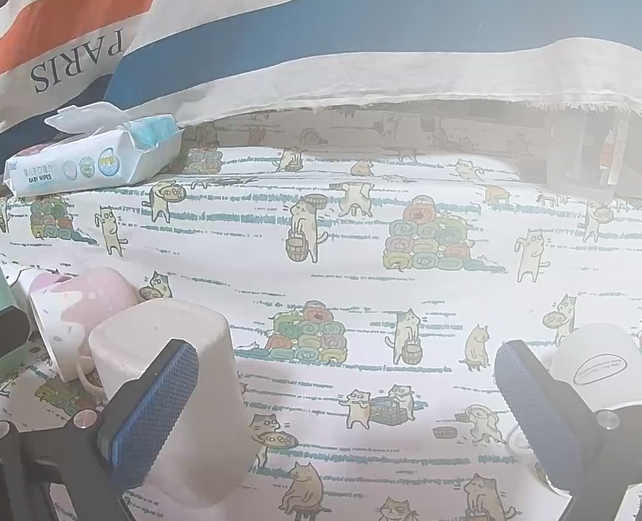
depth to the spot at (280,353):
32.3 cm
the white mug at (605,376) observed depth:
15.0 cm
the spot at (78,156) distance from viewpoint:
28.0 cm
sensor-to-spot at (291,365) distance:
30.8 cm
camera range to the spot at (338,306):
31.4 cm
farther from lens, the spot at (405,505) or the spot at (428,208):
The spot at (428,208)
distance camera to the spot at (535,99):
24.7 cm
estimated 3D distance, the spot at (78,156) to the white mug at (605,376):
45.2 cm
